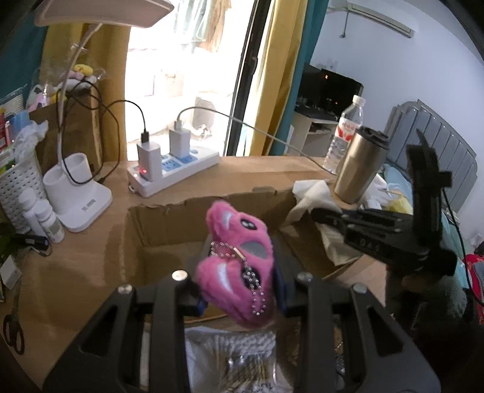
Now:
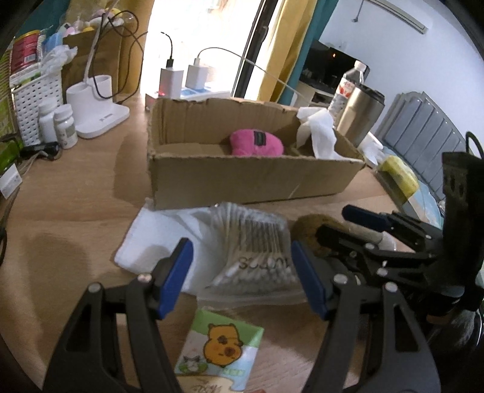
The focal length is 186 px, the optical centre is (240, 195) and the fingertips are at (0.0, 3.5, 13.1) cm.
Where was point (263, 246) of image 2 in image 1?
[248, 376]
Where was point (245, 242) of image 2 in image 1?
[231, 375]
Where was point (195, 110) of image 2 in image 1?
[174, 213]
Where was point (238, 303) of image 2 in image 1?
out of view
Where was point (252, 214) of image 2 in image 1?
[238, 347]
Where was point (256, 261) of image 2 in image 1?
[241, 388]
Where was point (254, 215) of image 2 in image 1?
[241, 347]
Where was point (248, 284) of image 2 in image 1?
out of view
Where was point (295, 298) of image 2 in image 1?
out of view
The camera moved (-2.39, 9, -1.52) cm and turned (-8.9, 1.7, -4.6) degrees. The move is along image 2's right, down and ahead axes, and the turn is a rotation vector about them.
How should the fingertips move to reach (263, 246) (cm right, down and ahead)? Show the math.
In image 1: (248, 376)
Lens distortion: too large to triangulate
Depth by eye ≈ 12.9 cm
Right of the camera = (x − centre x) × depth / focal length = (263 − 240) × 12.9 / 186 = 1.6 cm
Down from the camera = (y − centre y) × depth / focal length = (246 − 195) × 12.9 / 186 = 3.5 cm
From the fingertips = (right, down, depth) − fingertips = (1.6, 3.5, 12.9) − (0.0, 3.5, 13.1) = (1.6, 0.0, -0.2) cm
Would the fingertips close on that exact spot? yes
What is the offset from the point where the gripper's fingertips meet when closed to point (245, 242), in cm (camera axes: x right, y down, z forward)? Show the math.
In image 1: (231, 375)
Lens distortion: too large to triangulate
Depth by eye ≈ 12.9 cm
Right of the camera ≈ 0.4 cm
Down from the camera ≈ 3.4 cm
From the fingertips = (right, down, depth) − fingertips = (0.4, 3.4, 12.9) − (0.0, 3.5, 13.1) = (0.4, -0.1, -0.2) cm
Would the fingertips close on that exact spot? yes
